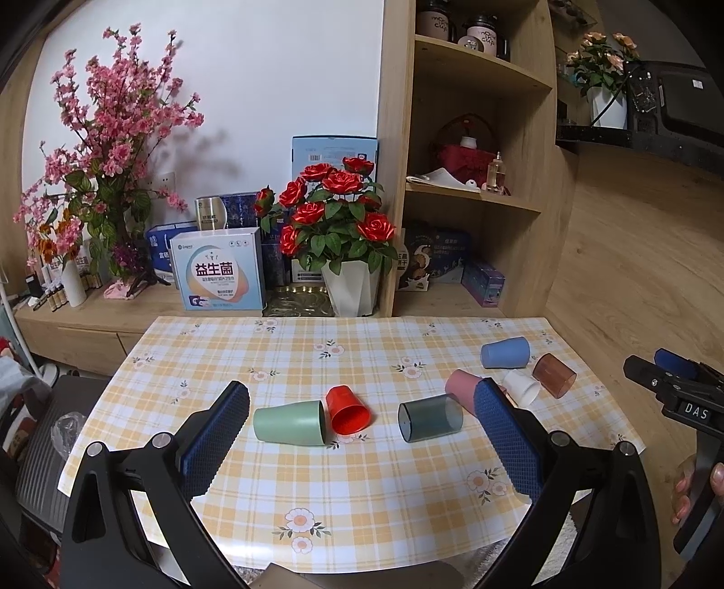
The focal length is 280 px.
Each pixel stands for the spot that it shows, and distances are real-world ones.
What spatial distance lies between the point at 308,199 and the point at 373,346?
361mm

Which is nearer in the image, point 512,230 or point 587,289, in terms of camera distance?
point 587,289

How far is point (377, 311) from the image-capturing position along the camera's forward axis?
794 mm

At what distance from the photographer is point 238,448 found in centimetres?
37.3

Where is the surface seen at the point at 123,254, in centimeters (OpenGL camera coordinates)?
(-94.0, 18.5, -79.4)

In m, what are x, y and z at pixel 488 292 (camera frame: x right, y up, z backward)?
(0.430, 0.028, -0.866)

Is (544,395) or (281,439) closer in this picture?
(281,439)

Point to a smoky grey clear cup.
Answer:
(430, 416)

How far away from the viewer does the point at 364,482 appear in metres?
0.346

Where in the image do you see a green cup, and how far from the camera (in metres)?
[289, 421], 0.371 metres

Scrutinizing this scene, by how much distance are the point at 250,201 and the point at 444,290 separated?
72.4 cm

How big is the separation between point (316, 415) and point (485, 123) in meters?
0.996

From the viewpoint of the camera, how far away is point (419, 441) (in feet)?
1.362

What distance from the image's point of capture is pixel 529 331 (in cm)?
72.5

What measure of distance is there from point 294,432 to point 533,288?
778 mm

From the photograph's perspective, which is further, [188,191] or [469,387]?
[188,191]

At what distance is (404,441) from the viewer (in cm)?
41.3

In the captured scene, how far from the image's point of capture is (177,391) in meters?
0.454

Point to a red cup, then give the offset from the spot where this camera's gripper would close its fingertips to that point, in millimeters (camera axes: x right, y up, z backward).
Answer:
(347, 410), offset (-22, -149, -315)

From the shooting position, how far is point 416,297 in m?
0.918
